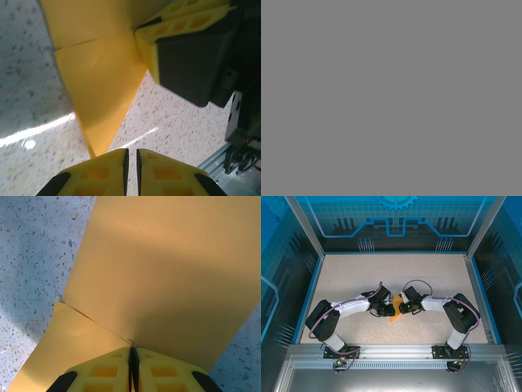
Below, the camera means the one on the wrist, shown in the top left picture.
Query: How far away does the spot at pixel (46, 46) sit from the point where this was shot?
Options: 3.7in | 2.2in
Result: 3.7in
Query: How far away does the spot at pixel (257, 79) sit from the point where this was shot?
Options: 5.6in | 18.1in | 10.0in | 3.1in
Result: 3.1in
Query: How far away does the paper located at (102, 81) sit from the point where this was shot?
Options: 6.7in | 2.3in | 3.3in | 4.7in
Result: 4.7in
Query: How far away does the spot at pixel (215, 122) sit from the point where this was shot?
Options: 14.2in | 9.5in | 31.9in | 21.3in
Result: 9.5in
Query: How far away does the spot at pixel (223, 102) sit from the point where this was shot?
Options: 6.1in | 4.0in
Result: 4.0in
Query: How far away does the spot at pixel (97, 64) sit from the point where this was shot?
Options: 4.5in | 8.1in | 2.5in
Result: 4.5in
